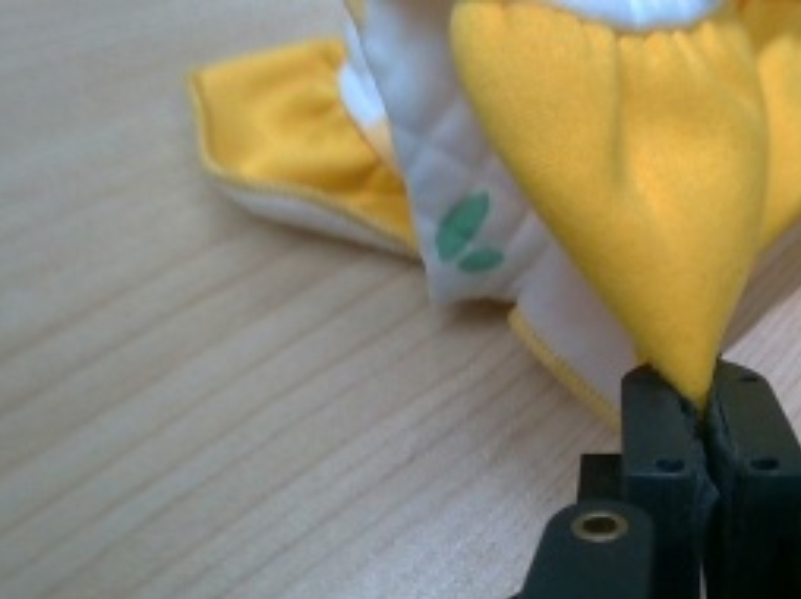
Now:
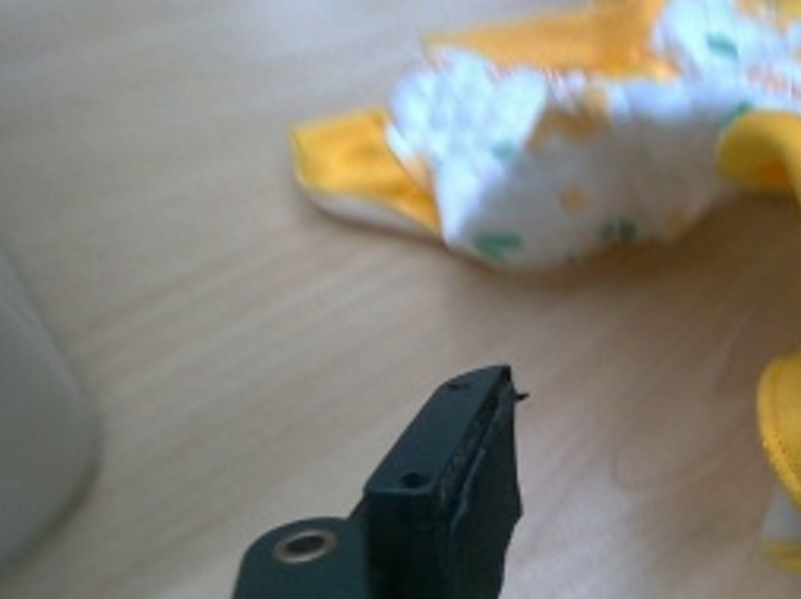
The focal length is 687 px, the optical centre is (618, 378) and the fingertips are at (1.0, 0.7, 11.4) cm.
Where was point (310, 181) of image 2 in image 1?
[223, 165]
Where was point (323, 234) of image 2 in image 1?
[256, 251]
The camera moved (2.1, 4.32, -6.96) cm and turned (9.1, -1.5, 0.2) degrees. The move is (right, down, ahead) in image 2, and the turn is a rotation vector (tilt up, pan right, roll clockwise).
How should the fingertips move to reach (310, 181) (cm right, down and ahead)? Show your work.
In image 1: (223, 165)
Lens distortion: small
Corrected for the turn = (223, 165) rotated by (-9.1, 1.5, -0.2) degrees = (259, 283)
Parallax in y = 283 - 181 = 102 px
Pixels from centre = 283 - 378 = -95 px
Depth = (focal length · move down - pixels from centre · move ahead) / parallax = (687 · 4.32 - (-95) · (-6.96)) / 102 = (2967.84 - 661.2) / 102 = 2306.64 / 102 = 22.6 cm
Right of the camera = (x - centre x) · depth / focal length = (310 - 618) · 22.6 / 687 = -10.1 cm
Down from the camera = (y - centre y) · depth / focal length = (181 - 378) · 22.6 / 687 = -6.5 cm
From the fingertips = (right, down, depth) - fingertips = (-10.1, -6.5, 22.6) - (1.0, 0.7, 11.4) = (-11.1, -7.2, 11.2) cm
Between the fingers? no
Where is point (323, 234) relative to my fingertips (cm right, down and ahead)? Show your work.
In image 1: (256, 251)
Lens distortion: small
Corrected for the turn = (256, 251) rotated by (-9.1, 1.5, -0.2) degrees = (284, 364)
Parallax in y = 364 - 234 = 130 px
Pixels from centre = 364 - 378 = -14 px
Depth = (focal length · move down - pixels from centre · move ahead) / parallax = (687 · 4.32 - (-14) · (-6.96)) / 130 = (2967.84 - 97.44) / 130 = 2870.4 / 130 = 22.1 cm
Right of the camera = (x - centre x) · depth / focal length = (323 - 618) · 22.1 / 687 = -9.5 cm
Down from the camera = (y - centre y) · depth / focal length = (234 - 378) · 22.1 / 687 = -4.6 cm
From the fingertips = (right, down, depth) - fingertips = (-9.5, -4.6, 22.1) - (1.0, 0.7, 11.4) = (-10.5, -5.3, 10.7) cm
Between the fingers? no
